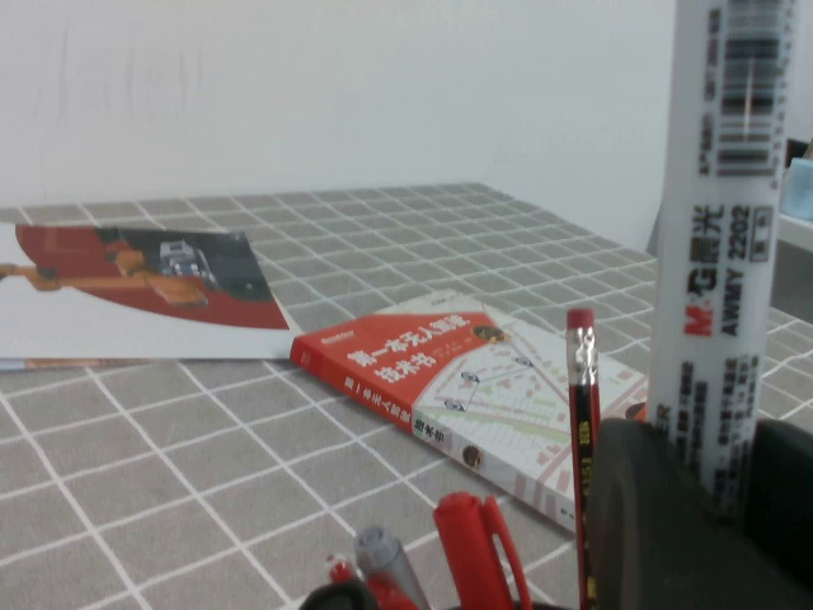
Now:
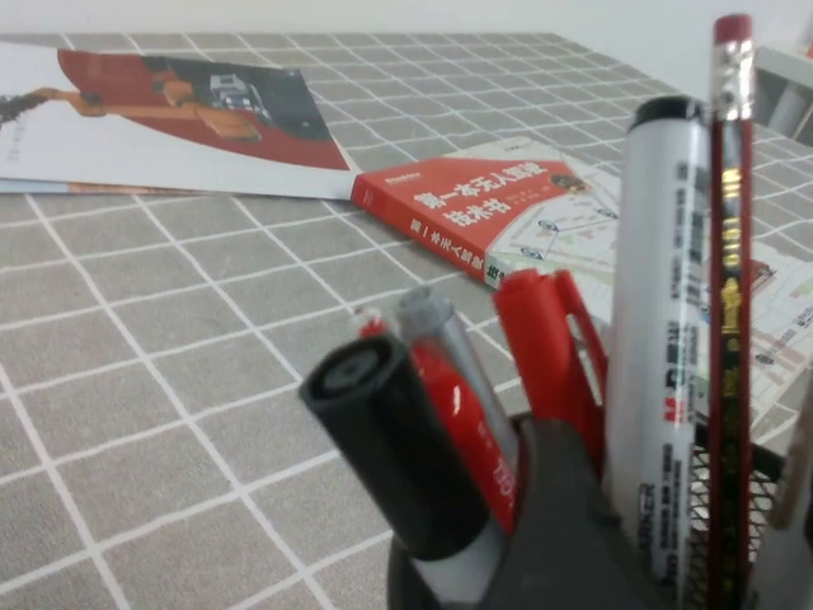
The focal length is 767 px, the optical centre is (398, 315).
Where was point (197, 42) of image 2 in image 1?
[148, 209]
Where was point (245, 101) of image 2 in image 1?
[193, 266]
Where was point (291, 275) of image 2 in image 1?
[232, 437]
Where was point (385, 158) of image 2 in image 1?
[323, 314]
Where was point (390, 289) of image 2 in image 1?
[325, 446]
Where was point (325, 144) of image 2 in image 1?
[267, 304]
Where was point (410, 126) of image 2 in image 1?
[347, 281]
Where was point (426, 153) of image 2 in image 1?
[360, 307]
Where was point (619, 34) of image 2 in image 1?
[539, 181]
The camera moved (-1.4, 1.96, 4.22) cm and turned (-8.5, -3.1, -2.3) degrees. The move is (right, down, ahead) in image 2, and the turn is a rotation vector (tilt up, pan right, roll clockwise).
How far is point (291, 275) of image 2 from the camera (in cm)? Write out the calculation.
In image 1: (232, 437)
Lens distortion: small
Without the rotation = (232, 437) rotated by (8.5, 3.1, 2.3) degrees = (274, 316)
Shift in y = 316 - 275 = 41 px
Pixels from centre = 316 - 315 = 1 px
Depth = (focal length · move down - pixels from centre · move ahead) / shift = (767 · 1.96 - 1 · 4.22) / 41 = (1503.32 - 4.22) / 41 = 1499.1 / 41 = 36.6 cm
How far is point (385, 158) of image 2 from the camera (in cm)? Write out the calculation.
In image 1: (323, 314)
Lens distortion: small
Without the rotation = (323, 314) rotated by (8.5, 3.1, 2.3) degrees = (367, 197)
Shift in y = 197 - 158 = 39 px
Pixels from centre = 197 - 315 = -118 px
Depth = (focal length · move down - pixels from centre · move ahead) / shift = (767 · 1.96 - (-118) · 4.22) / 39 = (1503.32 - (-497.96)) / 39 = 2001.28 / 39 = 51.3 cm
